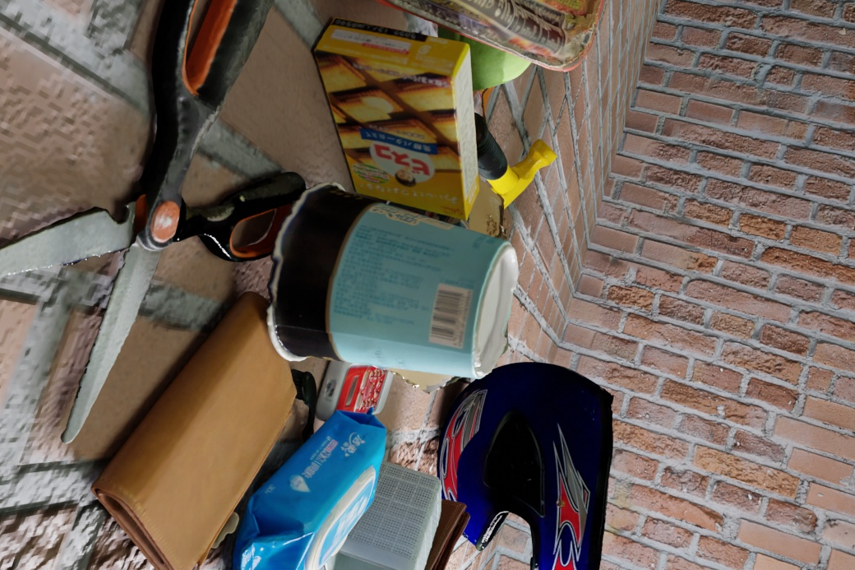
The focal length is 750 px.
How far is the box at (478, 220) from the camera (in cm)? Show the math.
Edges: (501, 198), (415, 386)
Real size ≈ 15.3 cm
Size in the image = sqrt((501 - 415)^2 + (386 - 198)^2) = 207 px
Depth = focal length * real size / size in the image = 750 * 15.3 / 207 = 55.4 cm
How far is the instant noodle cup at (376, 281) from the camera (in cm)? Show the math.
Edges: (269, 281), (517, 281)
Real size ≈ 14.4 cm
Size in the image = 517 - 269 = 248 px
Depth = focal length * real size / size in the image = 750 * 14.4 / 248 = 43.5 cm
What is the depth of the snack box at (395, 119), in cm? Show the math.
Edges: (396, 29), (396, 203)
Real size ≈ 11.2 cm
Size in the image = 203 - 29 = 174 px
Depth = focal length * real size / size in the image = 750 * 11.2 / 174 = 48.3 cm
